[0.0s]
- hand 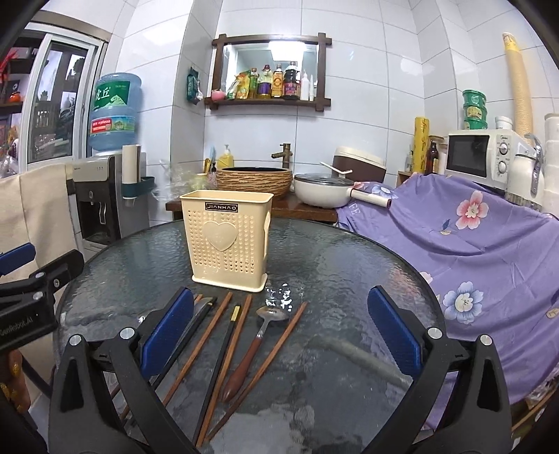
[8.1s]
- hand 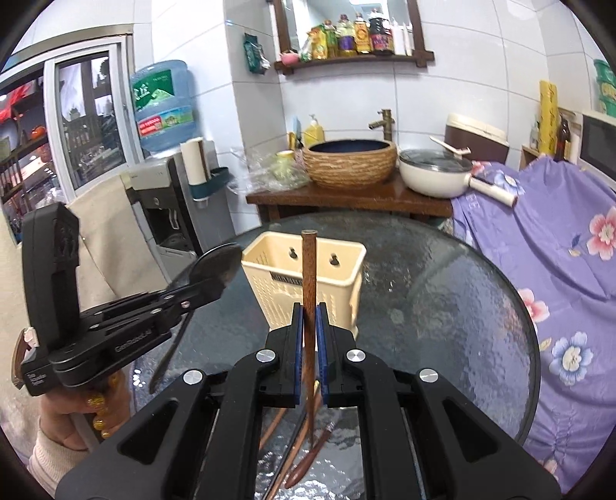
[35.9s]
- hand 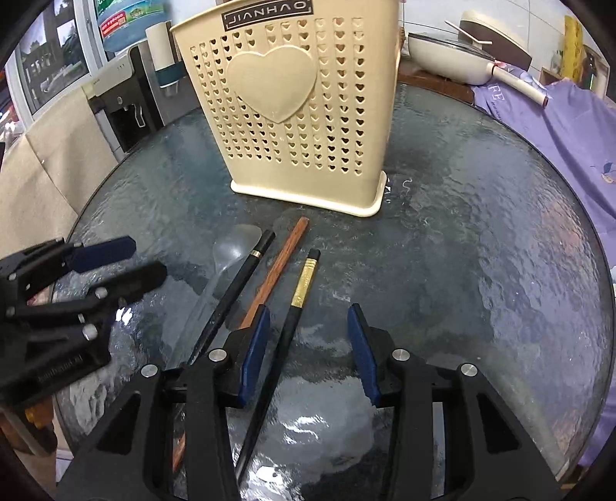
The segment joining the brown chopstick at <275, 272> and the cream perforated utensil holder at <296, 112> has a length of 10 centimetres.
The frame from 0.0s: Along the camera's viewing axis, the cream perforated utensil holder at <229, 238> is 33 centimetres out.
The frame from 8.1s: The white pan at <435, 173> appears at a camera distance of 65 centimetres.
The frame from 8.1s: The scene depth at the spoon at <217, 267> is 18 centimetres.
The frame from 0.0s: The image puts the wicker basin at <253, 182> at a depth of 91 centimetres.
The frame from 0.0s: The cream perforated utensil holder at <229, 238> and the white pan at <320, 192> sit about 63 centimetres from each other.
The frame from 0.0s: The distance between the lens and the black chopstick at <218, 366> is 20 centimetres.
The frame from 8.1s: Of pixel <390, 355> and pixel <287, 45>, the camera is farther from pixel <287, 45>.
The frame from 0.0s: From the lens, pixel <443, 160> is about 86 centimetres away.
